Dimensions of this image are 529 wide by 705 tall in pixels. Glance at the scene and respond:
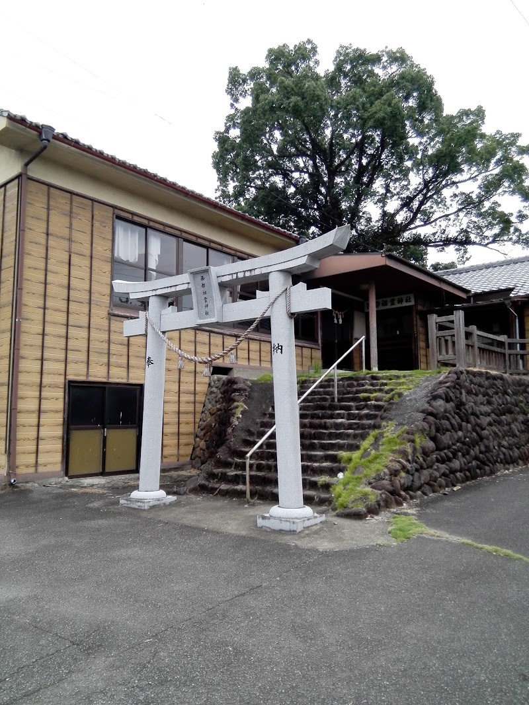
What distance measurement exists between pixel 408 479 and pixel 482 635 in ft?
13.4

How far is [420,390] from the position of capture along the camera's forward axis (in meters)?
9.38

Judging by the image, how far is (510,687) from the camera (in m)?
2.74

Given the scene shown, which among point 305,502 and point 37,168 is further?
point 37,168

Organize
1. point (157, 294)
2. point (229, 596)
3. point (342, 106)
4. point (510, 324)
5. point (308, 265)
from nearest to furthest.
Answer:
point (229, 596) → point (308, 265) → point (157, 294) → point (510, 324) → point (342, 106)

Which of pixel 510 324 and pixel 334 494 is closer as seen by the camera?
pixel 334 494

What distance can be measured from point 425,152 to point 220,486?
908 inches

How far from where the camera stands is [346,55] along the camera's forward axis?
25953 mm

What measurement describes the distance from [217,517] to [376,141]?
23.5 metres

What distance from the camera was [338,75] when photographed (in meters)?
26.2

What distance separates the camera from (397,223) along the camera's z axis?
27703mm

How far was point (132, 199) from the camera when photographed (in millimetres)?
11031

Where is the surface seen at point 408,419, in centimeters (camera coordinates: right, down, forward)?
(228, 106, 849)

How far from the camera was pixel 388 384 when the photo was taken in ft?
33.1

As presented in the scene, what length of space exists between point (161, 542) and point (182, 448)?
19.6 feet

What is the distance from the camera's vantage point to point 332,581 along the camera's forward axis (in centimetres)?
431

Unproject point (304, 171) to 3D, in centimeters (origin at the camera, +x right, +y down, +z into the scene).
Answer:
(204, -925, 2731)

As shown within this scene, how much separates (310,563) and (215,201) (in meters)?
9.05

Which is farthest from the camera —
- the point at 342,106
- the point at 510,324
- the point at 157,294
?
the point at 342,106

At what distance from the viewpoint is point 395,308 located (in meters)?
16.4

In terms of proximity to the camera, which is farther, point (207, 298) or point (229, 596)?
point (207, 298)

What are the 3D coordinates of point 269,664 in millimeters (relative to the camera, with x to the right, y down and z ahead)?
(28, 1755, 3008)

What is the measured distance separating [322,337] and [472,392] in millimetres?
6446
